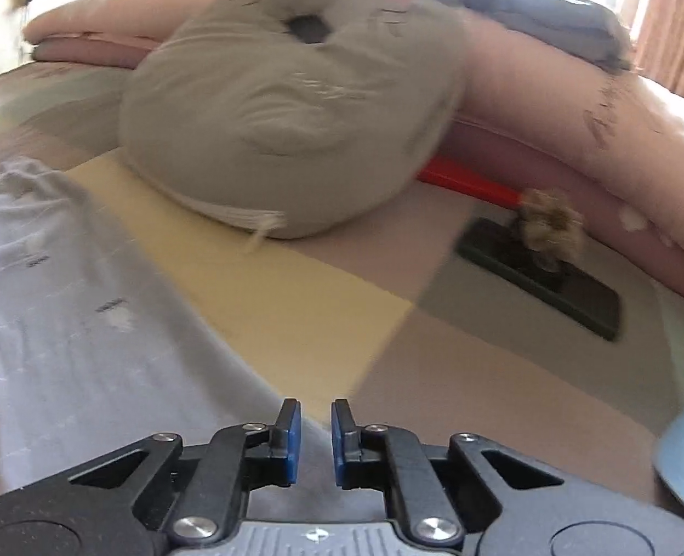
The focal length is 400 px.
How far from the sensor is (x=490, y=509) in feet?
0.206

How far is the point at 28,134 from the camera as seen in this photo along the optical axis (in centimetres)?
39.7

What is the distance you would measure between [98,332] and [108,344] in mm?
12

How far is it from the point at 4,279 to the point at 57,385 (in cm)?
11.3

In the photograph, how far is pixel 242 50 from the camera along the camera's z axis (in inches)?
12.65

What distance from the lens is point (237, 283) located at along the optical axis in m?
0.255

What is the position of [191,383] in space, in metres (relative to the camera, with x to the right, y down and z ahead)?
(-0.077, 0.053, 0.194)

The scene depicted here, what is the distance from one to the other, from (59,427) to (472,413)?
0.715ft

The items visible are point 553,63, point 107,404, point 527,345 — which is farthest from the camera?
point 553,63

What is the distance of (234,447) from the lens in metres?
0.082

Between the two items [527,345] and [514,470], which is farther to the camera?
[527,345]

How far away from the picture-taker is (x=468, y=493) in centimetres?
7.2

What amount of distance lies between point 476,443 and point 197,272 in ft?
0.710

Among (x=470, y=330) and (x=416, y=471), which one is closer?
(x=416, y=471)

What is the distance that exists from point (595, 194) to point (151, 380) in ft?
1.492

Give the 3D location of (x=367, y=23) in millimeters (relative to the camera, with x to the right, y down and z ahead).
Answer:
(25, -222, 307)

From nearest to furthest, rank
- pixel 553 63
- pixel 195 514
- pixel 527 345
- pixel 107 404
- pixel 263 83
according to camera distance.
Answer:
pixel 195 514 → pixel 107 404 → pixel 527 345 → pixel 263 83 → pixel 553 63

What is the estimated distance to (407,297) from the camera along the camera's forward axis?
0.272m

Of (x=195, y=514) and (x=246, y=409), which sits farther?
(x=246, y=409)

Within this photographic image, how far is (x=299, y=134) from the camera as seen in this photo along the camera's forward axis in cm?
26.7

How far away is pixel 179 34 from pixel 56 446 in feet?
1.310

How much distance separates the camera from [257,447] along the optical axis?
9.1 centimetres

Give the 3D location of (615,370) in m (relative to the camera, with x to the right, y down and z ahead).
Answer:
(0.208, 0.064, 0.253)
